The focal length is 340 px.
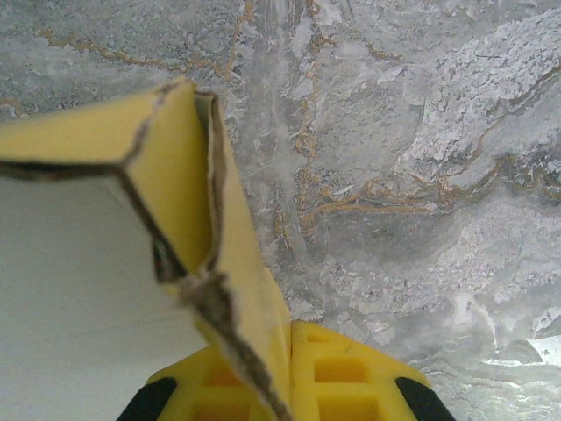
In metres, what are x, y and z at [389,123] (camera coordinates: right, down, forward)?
(0.052, -0.042, 0.163)

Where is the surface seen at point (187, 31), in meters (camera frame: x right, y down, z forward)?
(-0.040, -0.076, 0.143)

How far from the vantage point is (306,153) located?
0.158 m

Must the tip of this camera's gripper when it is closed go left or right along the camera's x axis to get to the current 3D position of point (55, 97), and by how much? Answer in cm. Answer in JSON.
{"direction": "left", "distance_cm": 9.3}

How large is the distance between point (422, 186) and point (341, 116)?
5.4 centimetres

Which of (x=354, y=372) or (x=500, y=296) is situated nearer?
(x=354, y=372)

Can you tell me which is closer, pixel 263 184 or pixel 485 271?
pixel 263 184

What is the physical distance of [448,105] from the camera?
6.58 inches

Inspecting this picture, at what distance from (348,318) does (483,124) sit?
0.119 m

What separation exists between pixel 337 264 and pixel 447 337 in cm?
7.6

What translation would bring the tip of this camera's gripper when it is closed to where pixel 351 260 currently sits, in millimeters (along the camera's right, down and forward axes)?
(33, -11, 74)

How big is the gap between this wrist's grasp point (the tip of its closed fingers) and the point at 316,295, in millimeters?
75

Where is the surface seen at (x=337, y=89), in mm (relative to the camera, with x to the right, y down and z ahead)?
(25, -56, 157)

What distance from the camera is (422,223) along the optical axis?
0.563ft

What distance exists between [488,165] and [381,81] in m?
0.072

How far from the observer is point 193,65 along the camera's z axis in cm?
14.5

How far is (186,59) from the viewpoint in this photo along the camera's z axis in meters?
0.145

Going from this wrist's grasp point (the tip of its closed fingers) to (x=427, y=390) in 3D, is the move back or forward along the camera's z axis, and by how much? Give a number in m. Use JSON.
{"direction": "back", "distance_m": 0.034}

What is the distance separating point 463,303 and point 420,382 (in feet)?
0.460

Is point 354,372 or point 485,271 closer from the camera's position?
point 354,372

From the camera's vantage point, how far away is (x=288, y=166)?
15.7 cm

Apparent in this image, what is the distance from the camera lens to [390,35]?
15.8cm

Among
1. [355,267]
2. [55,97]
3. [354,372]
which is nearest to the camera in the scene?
[354,372]

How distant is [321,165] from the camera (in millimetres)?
160

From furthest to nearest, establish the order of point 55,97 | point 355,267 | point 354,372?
point 355,267, point 55,97, point 354,372

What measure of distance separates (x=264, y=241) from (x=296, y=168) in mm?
37

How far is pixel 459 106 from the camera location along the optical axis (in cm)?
16.8
